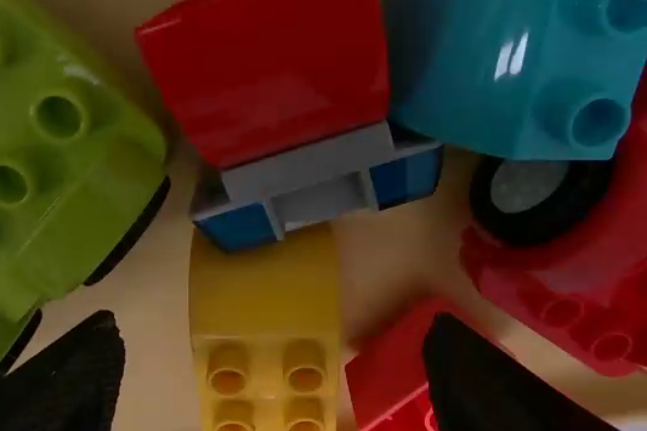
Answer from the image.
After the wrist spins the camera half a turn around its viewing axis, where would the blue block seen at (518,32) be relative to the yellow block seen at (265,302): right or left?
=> left
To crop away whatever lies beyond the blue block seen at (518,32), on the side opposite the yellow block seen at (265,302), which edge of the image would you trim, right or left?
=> right
